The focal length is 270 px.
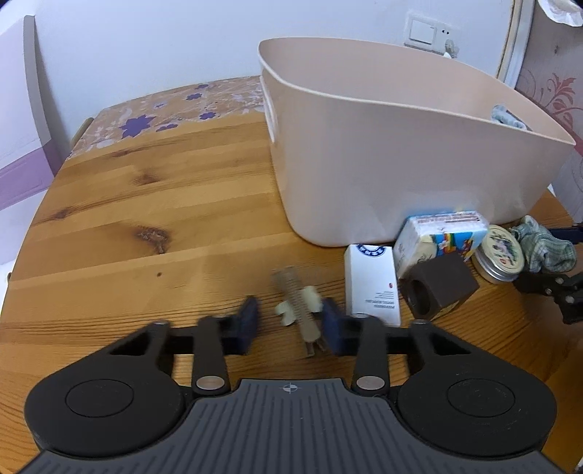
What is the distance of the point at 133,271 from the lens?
0.19 meters

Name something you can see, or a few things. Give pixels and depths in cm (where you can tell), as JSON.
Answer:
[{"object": "tub", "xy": [401, 164], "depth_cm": 12.8}, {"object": "wooden table", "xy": [146, 204], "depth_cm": 23.3}, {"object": "scrunchie", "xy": [543, 248]}, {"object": "white box", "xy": [372, 284], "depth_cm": 16.7}, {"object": "cream flower", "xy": [297, 310], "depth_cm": 16.3}]

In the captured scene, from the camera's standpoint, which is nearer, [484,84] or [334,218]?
[334,218]

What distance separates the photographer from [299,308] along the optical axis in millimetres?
163

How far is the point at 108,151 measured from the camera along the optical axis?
0.30 metres

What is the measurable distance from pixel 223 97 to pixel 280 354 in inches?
15.96

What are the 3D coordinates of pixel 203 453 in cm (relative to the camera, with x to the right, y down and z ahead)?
(-1.7, 4.1, 3.8)

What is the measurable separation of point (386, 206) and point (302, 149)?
0.202ft

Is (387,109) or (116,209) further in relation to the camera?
(116,209)

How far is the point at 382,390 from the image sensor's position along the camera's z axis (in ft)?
0.19

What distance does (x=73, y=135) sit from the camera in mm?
438

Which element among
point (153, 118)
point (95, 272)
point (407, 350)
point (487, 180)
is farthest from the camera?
point (153, 118)

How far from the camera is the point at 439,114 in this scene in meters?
0.10

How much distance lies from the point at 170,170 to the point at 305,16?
1.369 ft

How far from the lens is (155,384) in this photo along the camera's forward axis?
5.5cm

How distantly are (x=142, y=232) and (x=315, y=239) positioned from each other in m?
0.15

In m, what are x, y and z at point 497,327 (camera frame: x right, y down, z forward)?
(0.158, 0.068, 0.156)

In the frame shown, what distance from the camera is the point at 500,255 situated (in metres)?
0.17
